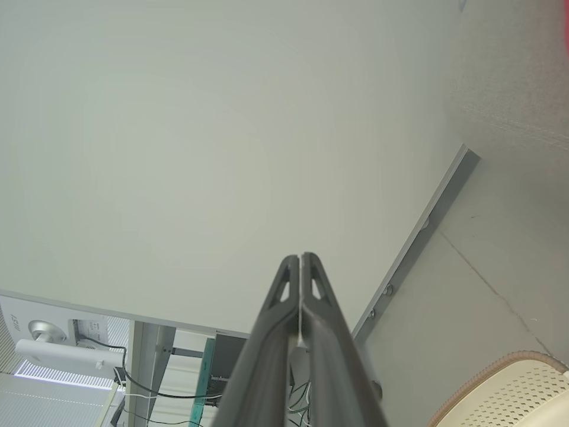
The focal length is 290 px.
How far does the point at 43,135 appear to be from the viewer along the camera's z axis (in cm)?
60.4

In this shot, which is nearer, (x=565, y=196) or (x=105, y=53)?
(x=565, y=196)

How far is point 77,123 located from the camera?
601 millimetres

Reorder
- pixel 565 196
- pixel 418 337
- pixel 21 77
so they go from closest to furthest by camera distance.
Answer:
pixel 565 196, pixel 21 77, pixel 418 337

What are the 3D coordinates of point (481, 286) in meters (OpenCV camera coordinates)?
(0.430, 0.159, 0.595)

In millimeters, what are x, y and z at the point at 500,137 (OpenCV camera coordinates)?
(203, -71, 266)

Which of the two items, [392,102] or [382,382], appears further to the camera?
[382,382]

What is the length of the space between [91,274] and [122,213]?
0.214m

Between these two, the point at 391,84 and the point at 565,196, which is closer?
the point at 565,196

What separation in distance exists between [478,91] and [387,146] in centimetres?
38.8

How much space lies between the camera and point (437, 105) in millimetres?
634

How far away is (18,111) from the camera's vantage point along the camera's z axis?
0.579 m

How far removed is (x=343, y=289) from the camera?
838mm

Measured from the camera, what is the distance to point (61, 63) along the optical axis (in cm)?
55.3

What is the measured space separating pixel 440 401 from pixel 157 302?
76.8 centimetres

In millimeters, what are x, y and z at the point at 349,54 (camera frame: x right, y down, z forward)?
(129, -312, 590)

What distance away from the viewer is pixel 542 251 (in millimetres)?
494

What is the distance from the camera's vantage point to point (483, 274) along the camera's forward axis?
598mm

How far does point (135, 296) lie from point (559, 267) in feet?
3.163

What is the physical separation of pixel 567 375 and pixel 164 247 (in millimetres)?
779

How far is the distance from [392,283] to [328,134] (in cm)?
54.7

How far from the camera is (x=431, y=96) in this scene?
2.061ft

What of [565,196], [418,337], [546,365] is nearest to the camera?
[565,196]
